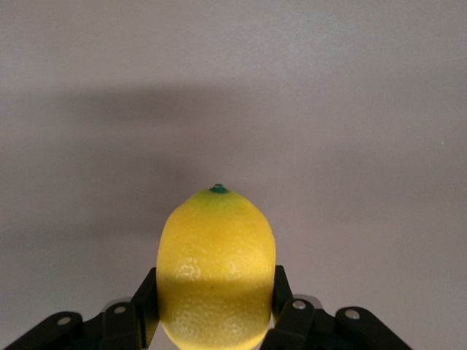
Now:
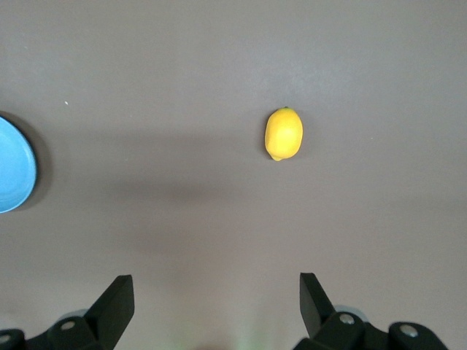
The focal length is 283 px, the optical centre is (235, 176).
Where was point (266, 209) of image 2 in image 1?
hidden
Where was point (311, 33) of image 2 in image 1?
out of view
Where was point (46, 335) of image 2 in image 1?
on the gripper
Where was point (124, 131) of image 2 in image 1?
out of view
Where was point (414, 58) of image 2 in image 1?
out of view
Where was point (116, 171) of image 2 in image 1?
out of view
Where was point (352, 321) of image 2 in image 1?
on the gripper
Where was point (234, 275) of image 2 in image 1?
out of view
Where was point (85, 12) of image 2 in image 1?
out of view
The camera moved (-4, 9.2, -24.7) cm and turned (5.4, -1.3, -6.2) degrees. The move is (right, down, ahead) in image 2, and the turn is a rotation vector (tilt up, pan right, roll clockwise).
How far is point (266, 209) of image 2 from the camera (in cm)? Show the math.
In image 1: hidden, so can't triangulate
Depth ≈ 55.6 cm
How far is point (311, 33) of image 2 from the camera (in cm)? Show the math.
In image 1: out of view, so can't triangulate
Depth ≈ 47.3 cm
